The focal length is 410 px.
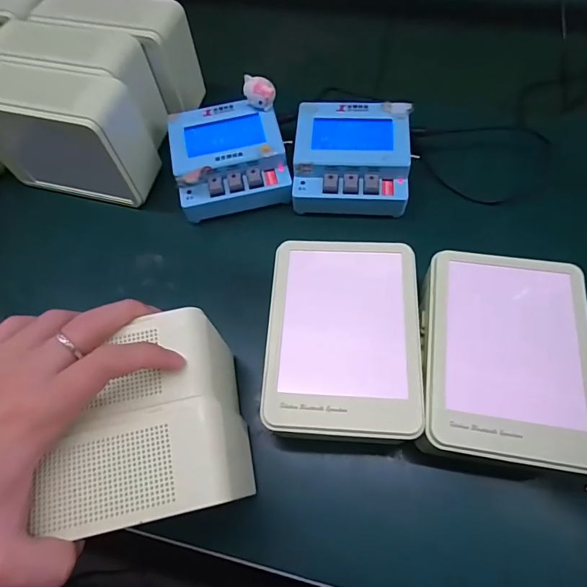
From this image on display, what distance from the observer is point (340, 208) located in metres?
0.373

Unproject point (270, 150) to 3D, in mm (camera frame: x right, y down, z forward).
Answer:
(-21, -126, 366)

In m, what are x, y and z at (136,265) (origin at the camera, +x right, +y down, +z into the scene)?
(-0.145, -0.026, 0.383)

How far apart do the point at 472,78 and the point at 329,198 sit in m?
0.267

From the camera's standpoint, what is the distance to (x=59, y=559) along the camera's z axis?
0.611 feet

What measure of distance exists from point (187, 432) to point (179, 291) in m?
0.179

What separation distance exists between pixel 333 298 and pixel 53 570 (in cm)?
22.7

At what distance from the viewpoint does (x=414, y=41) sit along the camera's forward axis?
1.667ft

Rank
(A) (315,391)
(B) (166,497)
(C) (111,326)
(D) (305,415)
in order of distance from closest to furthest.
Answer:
(B) (166,497) → (C) (111,326) → (D) (305,415) → (A) (315,391)

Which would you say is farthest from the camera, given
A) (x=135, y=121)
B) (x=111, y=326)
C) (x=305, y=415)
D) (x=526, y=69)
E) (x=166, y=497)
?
(x=526, y=69)

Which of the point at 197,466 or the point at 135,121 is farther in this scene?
the point at 135,121

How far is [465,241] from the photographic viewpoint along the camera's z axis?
1.298ft

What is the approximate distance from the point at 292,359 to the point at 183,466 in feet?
0.396

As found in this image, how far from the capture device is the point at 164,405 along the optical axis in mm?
219

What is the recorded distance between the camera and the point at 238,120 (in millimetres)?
390

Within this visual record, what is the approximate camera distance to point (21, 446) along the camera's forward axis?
7.34 inches

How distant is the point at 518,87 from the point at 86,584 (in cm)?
99.2

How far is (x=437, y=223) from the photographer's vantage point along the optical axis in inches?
15.77

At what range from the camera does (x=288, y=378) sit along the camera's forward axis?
306 mm

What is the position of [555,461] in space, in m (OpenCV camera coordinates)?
(0.155, 0.099, 0.245)

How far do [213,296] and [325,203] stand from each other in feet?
0.427

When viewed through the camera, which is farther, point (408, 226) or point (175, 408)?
point (408, 226)

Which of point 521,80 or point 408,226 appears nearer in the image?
point 408,226
